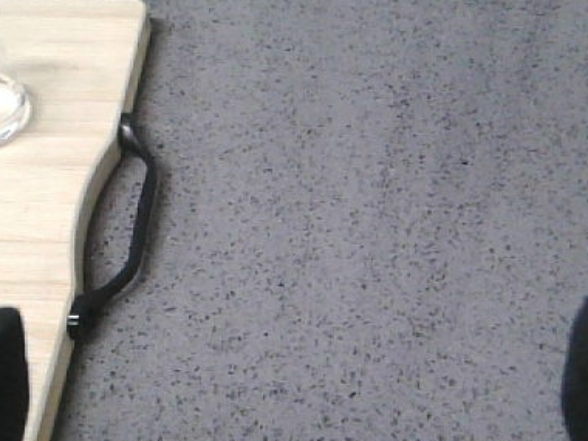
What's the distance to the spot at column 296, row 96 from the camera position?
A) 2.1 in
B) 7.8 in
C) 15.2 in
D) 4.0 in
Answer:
C) 15.2 in
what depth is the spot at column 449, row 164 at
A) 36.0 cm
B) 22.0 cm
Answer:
A) 36.0 cm
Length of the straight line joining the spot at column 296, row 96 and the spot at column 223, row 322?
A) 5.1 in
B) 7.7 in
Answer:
A) 5.1 in
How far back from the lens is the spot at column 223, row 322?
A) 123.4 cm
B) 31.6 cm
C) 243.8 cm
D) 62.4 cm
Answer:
B) 31.6 cm
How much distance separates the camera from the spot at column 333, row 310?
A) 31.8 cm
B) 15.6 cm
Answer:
A) 31.8 cm
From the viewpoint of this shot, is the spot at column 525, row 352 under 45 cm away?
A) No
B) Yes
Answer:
B) Yes
